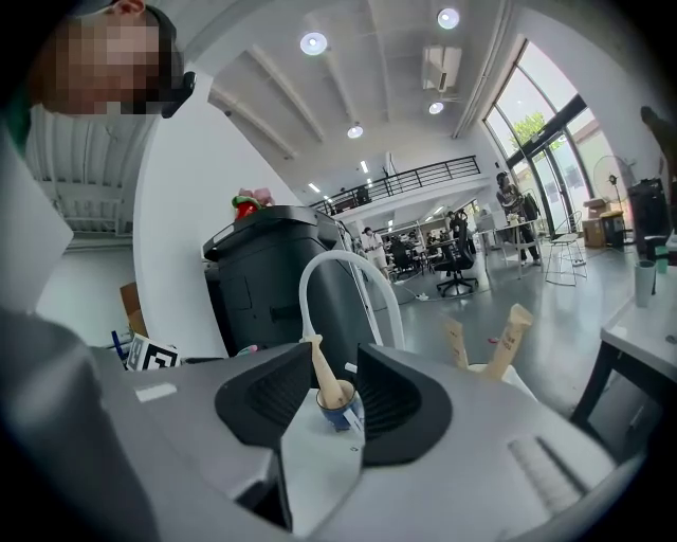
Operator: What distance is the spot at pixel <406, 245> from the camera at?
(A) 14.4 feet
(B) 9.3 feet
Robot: (A) 14.4 feet
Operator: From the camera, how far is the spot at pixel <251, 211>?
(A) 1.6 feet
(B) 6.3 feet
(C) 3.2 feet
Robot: (A) 1.6 feet
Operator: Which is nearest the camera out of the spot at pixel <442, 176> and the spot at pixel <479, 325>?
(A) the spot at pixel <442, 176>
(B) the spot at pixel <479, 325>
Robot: (B) the spot at pixel <479, 325>
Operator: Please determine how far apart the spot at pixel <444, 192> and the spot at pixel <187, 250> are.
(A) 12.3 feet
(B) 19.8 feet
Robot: (B) 19.8 feet
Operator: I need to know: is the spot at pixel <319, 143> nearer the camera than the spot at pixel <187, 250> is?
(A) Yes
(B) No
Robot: (B) No
